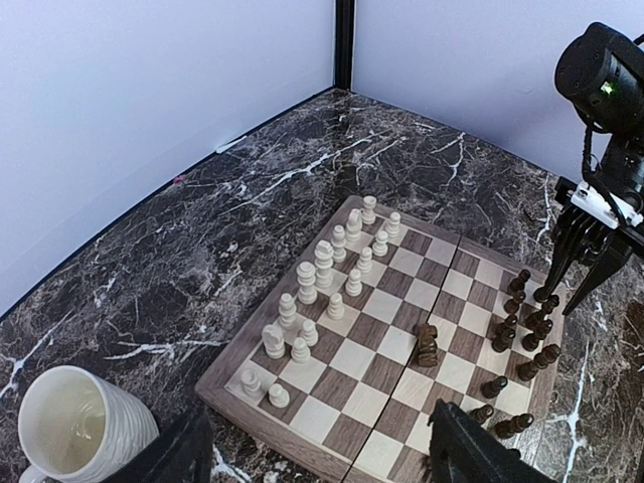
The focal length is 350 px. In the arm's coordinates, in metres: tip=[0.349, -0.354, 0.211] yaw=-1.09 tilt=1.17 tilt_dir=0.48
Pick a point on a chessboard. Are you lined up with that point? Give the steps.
Chessboard: at (352, 423)
Spot straight below the gripper: (321, 475)
Error right in the image: about 0.025 m
Error up in the image: about 0.041 m
Image right, in the arm's axes = (cos(yaw), sin(yaw)) = (cos(-1.09), sin(-1.09)) = (0.462, -0.887)
Image up, in the arm's axes = (-sin(yaw), cos(yaw)) = (0.887, 0.462)
Move = error right * image right + error up * image up = 0.025 * (0.462, -0.887) + 0.041 * (0.887, 0.462) = (0.048, -0.003) m
New position = tip + move = (0.349, -0.354) + (0.048, -0.003) = (0.397, -0.357) m
Distance to move = sqrt(0.048^2 + (-0.003)^2) = 0.048 m
Lined up (within 0.02 m)? 0.048 >= 0.02, so no
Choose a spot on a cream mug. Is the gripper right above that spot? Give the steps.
Cream mug: at (84, 428)
Spot straight below the gripper: (321, 475)
Error right in the image: about -0.218 m
Error up in the image: about 0.015 m
Image right, in the arm's axes = (cos(yaw), sin(yaw)) = (cos(-1.09), sin(-1.09)) = (0.462, -0.887)
Image up, in the arm's axes = (-sin(yaw), cos(yaw)) = (0.887, 0.462)
Move = error right * image right + error up * image up = -0.218 * (0.462, -0.887) + 0.015 * (0.887, 0.462) = (-0.087, 0.200) m
New position = tip + move = (0.349, -0.354) + (-0.087, 0.200) = (0.262, -0.154) m
Distance to move = sqrt((-0.087)^2 + 0.200^2) = 0.218 m
Lined up (within 0.02 m)? 0.218 >= 0.02, so no
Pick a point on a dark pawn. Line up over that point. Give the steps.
Dark pawn: at (490, 389)
Spot straight below the gripper: (321, 475)
Error right in the image: about 0.142 m
Error up in the image: about 0.054 m
Image right, in the arm's axes = (cos(yaw), sin(yaw)) = (cos(-1.09), sin(-1.09)) = (0.462, -0.887)
Image up, in the arm's axes = (-sin(yaw), cos(yaw)) = (0.887, 0.462)
Move = error right * image right + error up * image up = 0.142 * (0.462, -0.887) + 0.054 * (0.887, 0.462) = (0.114, -0.101) m
New position = tip + move = (0.349, -0.354) + (0.114, -0.101) = (0.463, -0.455) m
Distance to move = sqrt(0.114^2 + (-0.101)^2) = 0.152 m
Lined up to begin with (within 0.02 m)? 0.152 >= 0.02, so no
